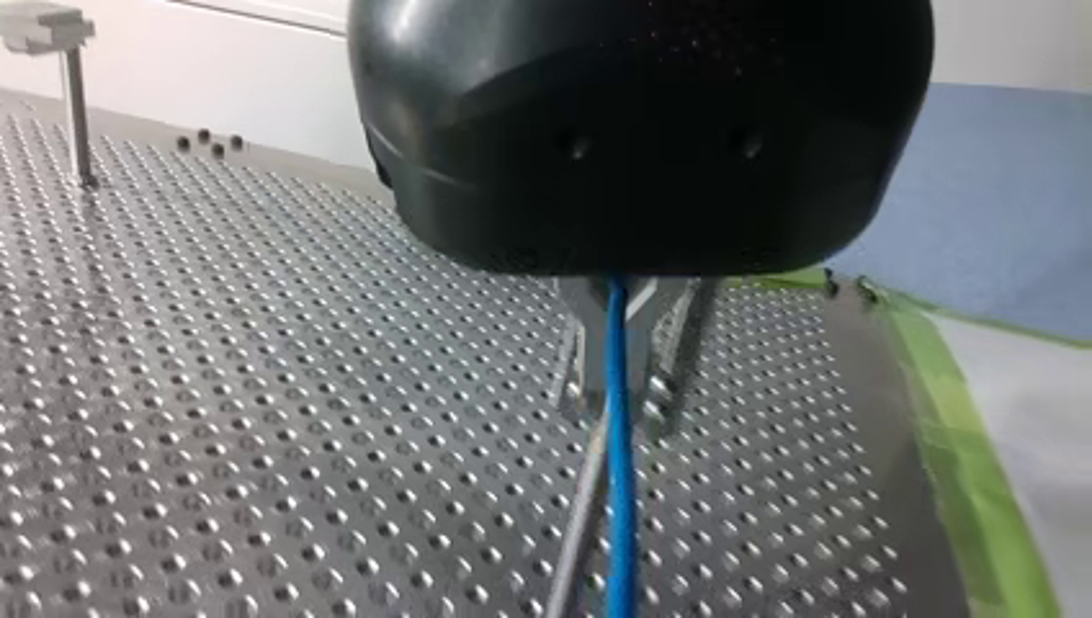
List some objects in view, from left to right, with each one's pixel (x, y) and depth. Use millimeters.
1. metal post: [78, 142], 522 mm
2. green tape: [804, 276], 620 mm
3. green tape: [1000, 562], 343 mm

